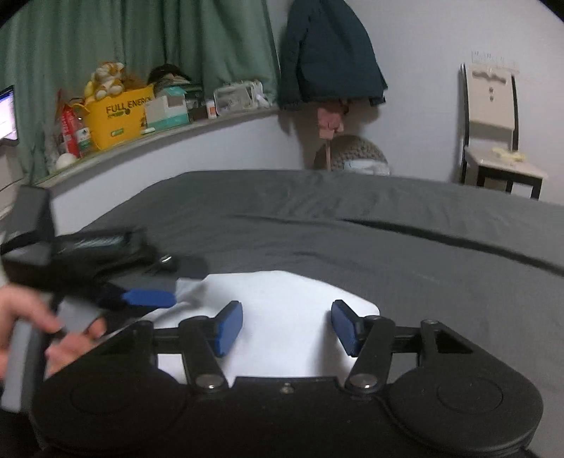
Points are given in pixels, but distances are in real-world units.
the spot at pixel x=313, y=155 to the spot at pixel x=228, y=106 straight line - 63.0 cm.
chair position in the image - x=491, y=105
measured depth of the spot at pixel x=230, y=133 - 95.4 cm.
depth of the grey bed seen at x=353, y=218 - 37.2 cm.
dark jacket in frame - 1.
